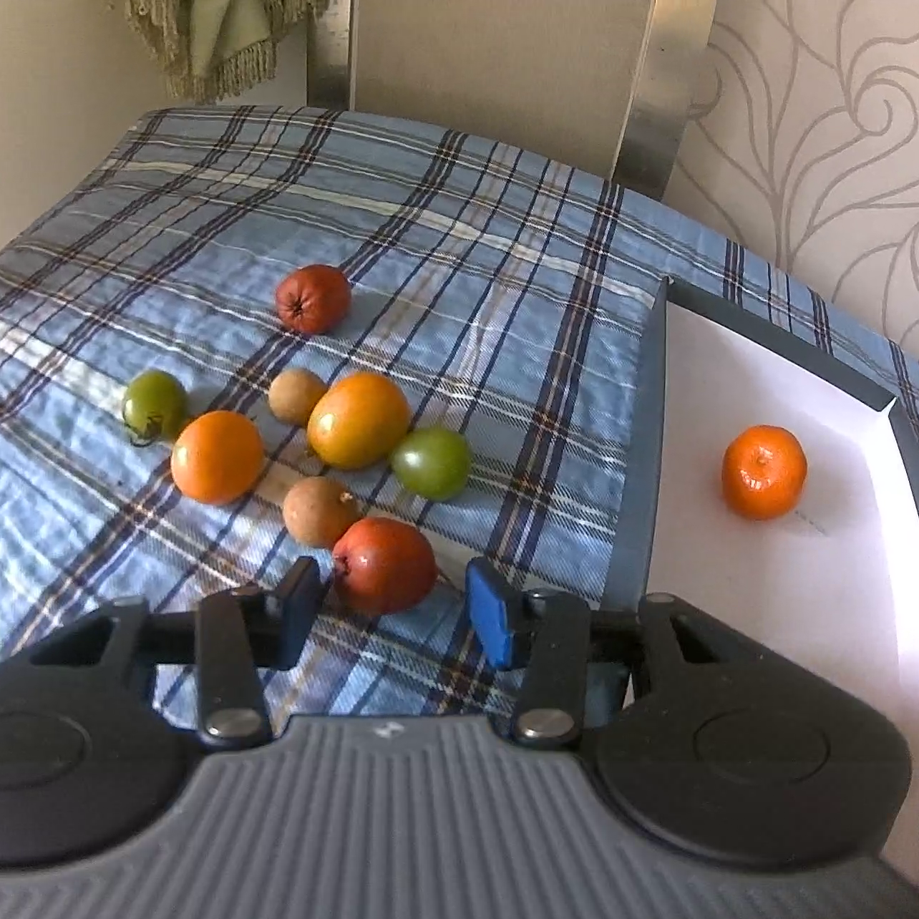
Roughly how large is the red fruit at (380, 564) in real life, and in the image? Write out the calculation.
Real span: about 3.0 cm
Endpoints: (334, 574), (433, 554)
Apparent span = sqrt((433 - 334)^2 + (574 - 554)^2) = 101 px
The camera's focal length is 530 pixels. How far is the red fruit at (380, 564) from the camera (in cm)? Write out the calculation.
Distance from the camera = focal length * real span / apparent span = 530 * 3.0 / 101 = 15.7 cm
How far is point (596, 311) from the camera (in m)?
0.279
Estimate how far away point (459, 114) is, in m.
0.457
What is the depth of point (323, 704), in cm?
13.8
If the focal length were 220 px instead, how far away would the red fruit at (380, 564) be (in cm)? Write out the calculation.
Distance from the camera = focal length * real span / apparent span = 220 * 3.0 / 101 = 6.5 cm
